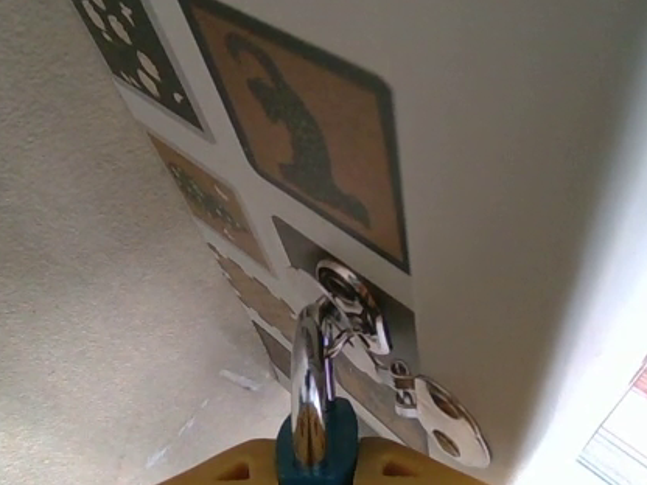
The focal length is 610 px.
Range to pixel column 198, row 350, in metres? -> 0.16 m
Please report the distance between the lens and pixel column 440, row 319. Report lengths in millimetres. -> 72 mm
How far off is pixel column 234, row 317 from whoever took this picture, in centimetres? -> 16 cm
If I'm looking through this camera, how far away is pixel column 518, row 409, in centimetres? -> 7 cm
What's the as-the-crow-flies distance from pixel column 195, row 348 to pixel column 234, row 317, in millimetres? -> 13 mm
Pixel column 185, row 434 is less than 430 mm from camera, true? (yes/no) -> Yes
